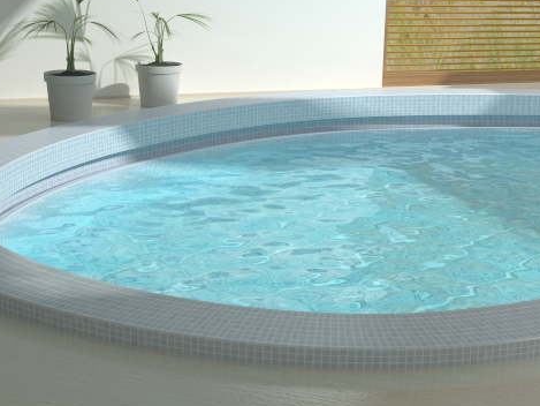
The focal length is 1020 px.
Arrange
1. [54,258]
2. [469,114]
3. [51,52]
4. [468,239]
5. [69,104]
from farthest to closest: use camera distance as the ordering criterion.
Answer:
1. [469,114]
2. [51,52]
3. [69,104]
4. [468,239]
5. [54,258]

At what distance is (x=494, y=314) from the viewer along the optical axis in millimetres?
4031

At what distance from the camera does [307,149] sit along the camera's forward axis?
28.4 ft

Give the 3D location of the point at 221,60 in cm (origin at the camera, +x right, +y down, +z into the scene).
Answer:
(-46, -135, 968)

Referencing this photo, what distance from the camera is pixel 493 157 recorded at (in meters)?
8.53

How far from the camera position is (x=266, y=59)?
9.84 meters

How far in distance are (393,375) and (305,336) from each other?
1.18 ft

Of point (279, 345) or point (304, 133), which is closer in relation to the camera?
point (279, 345)

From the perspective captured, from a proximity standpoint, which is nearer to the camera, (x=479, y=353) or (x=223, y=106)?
(x=479, y=353)

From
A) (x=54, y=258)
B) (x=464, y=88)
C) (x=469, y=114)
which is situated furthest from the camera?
(x=464, y=88)

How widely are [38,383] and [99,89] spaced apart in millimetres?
6059

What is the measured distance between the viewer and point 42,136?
7.23 m

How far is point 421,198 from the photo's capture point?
712cm

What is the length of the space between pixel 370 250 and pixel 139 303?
7.06ft

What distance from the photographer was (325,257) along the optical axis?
19.0 ft

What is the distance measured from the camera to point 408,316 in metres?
3.99

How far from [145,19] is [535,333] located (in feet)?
20.6

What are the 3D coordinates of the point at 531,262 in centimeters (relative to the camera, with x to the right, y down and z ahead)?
(149, 34, 578)

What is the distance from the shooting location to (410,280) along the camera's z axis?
543cm

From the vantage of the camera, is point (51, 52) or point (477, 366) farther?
point (51, 52)

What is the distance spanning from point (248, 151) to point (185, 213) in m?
1.99

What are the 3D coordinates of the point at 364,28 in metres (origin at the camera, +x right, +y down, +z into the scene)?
(0.94, -1.74, 10.12)

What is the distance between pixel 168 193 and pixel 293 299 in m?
2.23
